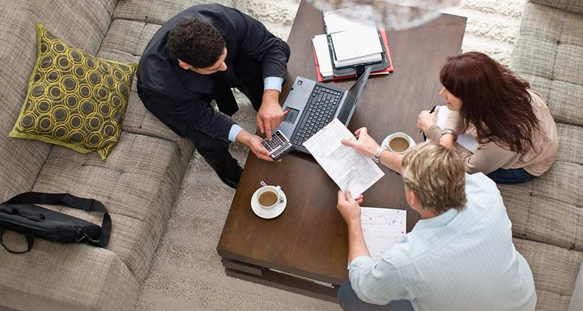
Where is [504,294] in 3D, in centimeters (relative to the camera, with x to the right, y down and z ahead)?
(61, 40, 146)

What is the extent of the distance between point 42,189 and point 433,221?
63.5 inches

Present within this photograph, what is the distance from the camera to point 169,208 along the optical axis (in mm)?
2340

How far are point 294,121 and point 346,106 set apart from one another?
0.68 feet

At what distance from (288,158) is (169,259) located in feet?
2.94

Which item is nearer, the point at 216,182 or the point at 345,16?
the point at 345,16

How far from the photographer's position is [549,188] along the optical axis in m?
2.05

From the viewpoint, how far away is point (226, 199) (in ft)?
8.38

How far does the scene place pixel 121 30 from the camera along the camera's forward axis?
2.50 m

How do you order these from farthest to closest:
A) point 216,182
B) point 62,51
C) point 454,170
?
point 216,182 > point 62,51 > point 454,170

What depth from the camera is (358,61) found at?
206cm

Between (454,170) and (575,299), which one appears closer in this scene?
(454,170)

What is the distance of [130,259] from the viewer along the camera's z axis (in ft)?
6.79

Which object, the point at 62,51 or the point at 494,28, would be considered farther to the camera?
the point at 494,28

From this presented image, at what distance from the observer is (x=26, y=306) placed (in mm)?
2076

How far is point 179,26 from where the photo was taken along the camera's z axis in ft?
5.46

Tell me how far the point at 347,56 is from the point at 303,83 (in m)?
0.21

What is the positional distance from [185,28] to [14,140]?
0.96 m

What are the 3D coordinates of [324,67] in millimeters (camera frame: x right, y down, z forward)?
(134, -361, 2086)

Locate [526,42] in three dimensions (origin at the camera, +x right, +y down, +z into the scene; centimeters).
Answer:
(109, -52, 234)

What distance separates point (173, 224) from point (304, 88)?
998mm

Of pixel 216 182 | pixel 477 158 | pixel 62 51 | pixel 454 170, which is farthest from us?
pixel 216 182

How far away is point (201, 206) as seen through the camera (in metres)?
2.54
